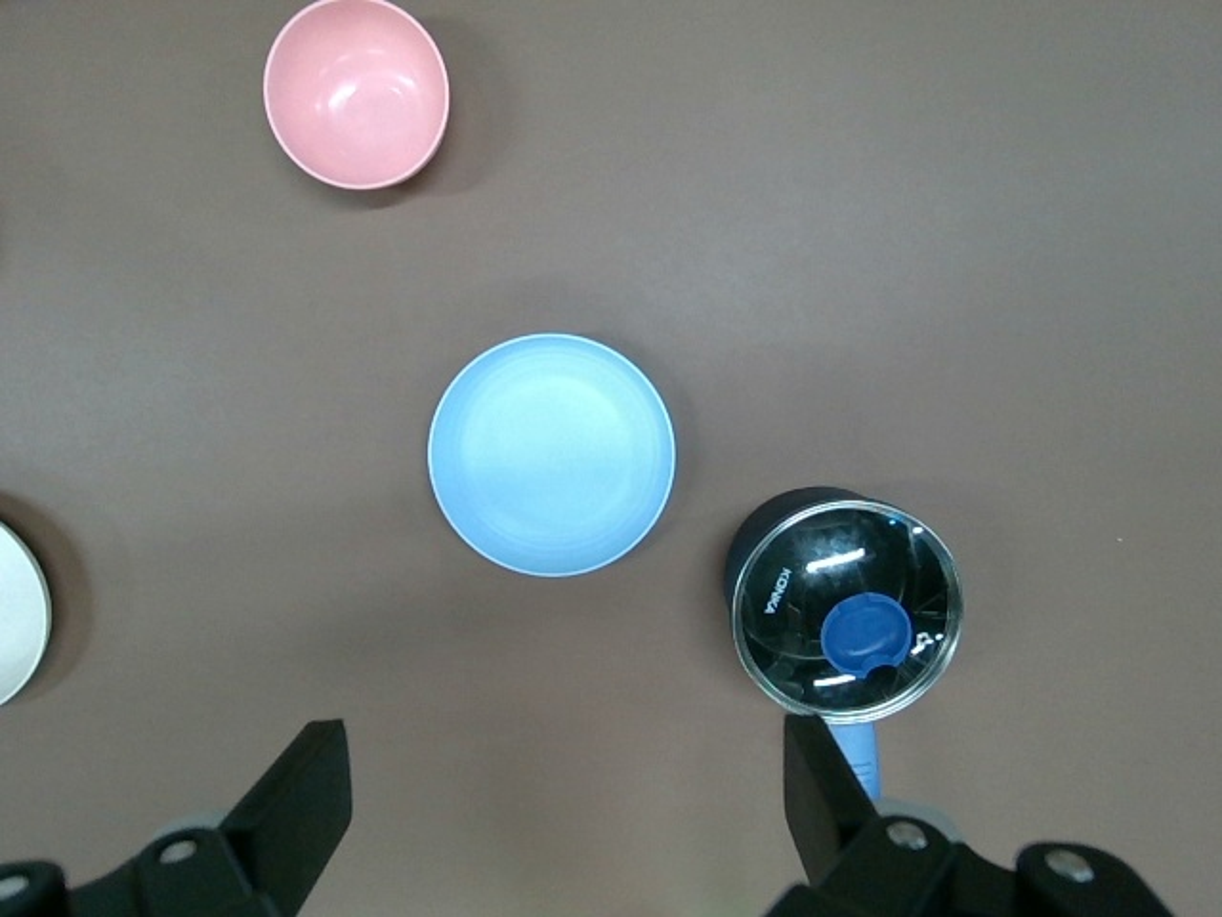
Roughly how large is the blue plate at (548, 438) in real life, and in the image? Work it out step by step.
Physical span ≈ 19.9 cm
Edges: (428, 455), (674, 455)
Span in pixels = 674 − 428 = 246 px
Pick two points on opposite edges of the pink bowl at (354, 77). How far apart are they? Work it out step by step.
Physical span ≈ 13.6 cm
Edges: (264, 94), (447, 94)
Span in pixels = 447 − 264 = 183 px
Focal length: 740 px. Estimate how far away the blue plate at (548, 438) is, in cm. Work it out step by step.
Depth = focal length × physical span / span in pixels = 740 × 19.9 / 246 = 59.9 cm
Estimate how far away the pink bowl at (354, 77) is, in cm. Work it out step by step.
Depth = focal length × physical span / span in pixels = 740 × 13.6 / 183 = 55.0 cm
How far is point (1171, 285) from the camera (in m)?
0.595
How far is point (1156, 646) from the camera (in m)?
0.632
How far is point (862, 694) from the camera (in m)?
0.549
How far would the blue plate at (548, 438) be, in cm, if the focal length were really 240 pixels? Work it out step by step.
Depth = focal length × physical span / span in pixels = 240 × 19.9 / 246 = 19.4 cm
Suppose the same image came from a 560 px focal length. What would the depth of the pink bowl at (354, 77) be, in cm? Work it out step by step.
Depth = focal length × physical span / span in pixels = 560 × 13.6 / 183 = 41.6 cm
